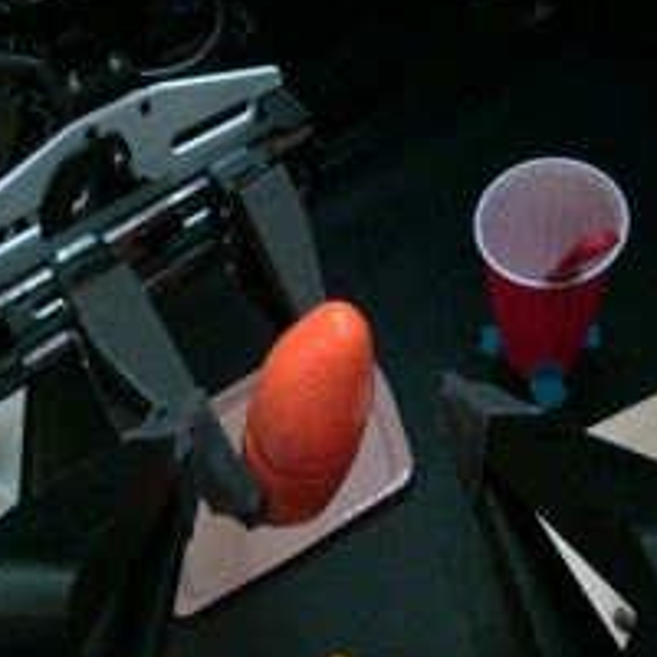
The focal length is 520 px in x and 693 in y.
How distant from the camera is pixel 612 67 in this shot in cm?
61.4

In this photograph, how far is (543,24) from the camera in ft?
2.178

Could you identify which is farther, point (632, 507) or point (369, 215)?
point (369, 215)

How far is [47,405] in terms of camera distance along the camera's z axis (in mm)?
555

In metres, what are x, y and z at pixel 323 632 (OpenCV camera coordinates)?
(-0.004, 0.161, 0.359)

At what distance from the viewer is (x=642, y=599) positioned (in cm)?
7.5

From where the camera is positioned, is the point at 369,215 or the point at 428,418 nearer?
the point at 428,418

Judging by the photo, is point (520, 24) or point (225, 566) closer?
point (225, 566)

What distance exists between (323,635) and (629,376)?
0.272 m

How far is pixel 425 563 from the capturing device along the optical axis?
1.207 ft

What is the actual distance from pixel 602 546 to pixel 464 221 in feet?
1.594

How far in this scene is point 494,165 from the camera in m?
0.581

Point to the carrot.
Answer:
[310,408]

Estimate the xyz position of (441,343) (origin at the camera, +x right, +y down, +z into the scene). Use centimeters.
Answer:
(10.1, 1.0, 46.9)

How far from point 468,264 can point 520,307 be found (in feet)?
0.498

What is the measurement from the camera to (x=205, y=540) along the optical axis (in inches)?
16.38

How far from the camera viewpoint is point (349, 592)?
36.9cm

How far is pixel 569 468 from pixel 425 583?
0.291m
